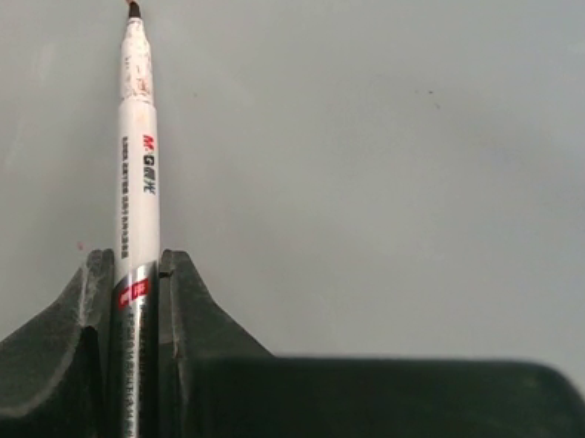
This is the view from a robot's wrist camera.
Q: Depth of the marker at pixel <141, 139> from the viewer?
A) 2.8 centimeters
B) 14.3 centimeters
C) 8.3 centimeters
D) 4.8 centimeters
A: B) 14.3 centimeters
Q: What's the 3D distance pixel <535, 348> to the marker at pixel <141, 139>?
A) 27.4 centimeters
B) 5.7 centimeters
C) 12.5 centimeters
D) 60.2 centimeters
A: C) 12.5 centimeters
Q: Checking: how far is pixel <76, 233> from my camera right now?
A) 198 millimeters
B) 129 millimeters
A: A) 198 millimeters
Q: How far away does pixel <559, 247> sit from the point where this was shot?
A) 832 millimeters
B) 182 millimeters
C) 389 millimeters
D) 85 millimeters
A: B) 182 millimeters
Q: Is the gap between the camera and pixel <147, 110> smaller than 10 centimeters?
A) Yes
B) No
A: B) No
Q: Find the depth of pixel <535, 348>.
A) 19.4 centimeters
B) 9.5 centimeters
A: A) 19.4 centimeters
